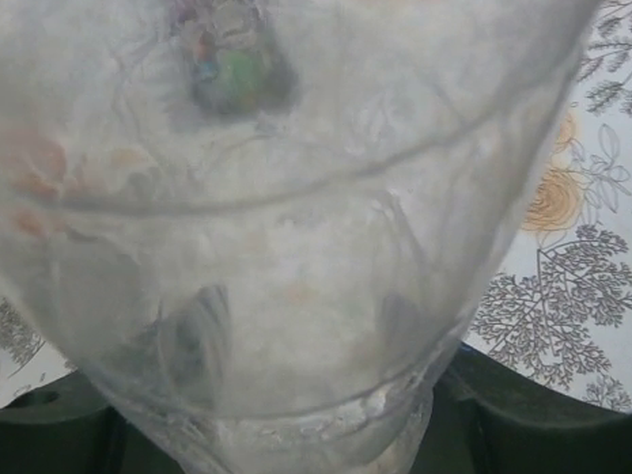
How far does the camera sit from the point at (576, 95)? 0.282 meters
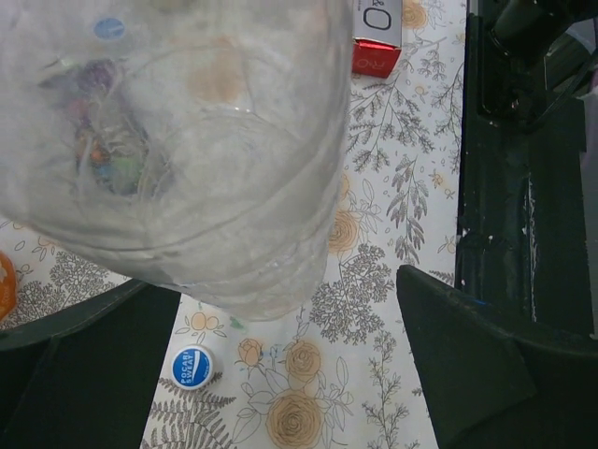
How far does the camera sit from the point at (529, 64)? 0.379 meters
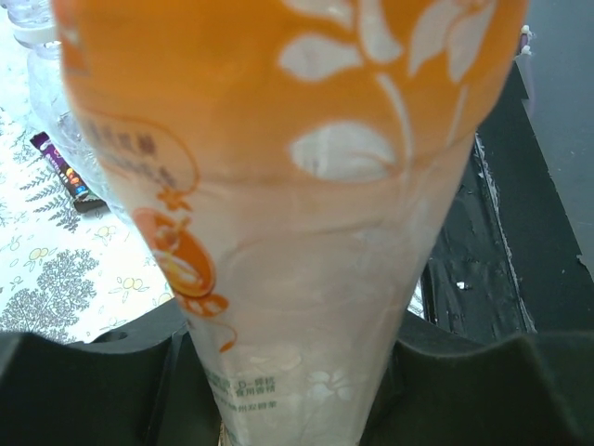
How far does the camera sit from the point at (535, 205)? 0.305 meters
